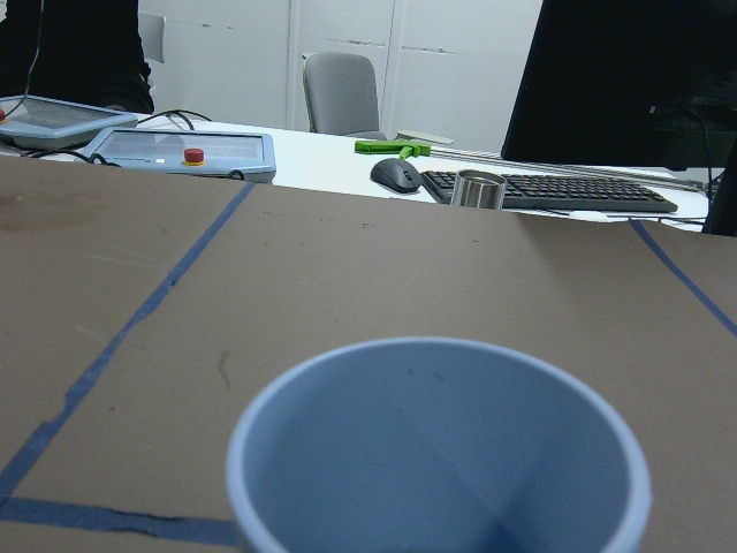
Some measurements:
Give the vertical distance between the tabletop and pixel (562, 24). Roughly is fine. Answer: Measured up from the tabletop, pixel (562, 24) is at 0.18 metres.
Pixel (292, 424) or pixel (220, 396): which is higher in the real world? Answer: The one that's higher is pixel (292, 424).
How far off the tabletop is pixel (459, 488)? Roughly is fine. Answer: Pixel (459, 488) is 0.06 metres above the tabletop.
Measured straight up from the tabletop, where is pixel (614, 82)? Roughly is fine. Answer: Relative to the tabletop, the height of pixel (614, 82) is 0.13 metres.
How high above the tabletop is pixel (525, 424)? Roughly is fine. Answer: Pixel (525, 424) is 0.08 metres above the tabletop.
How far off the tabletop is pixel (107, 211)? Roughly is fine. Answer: Measured up from the tabletop, pixel (107, 211) is at 0.00 metres.
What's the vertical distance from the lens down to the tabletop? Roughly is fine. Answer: The lens's height over the tabletop is 0.19 metres.
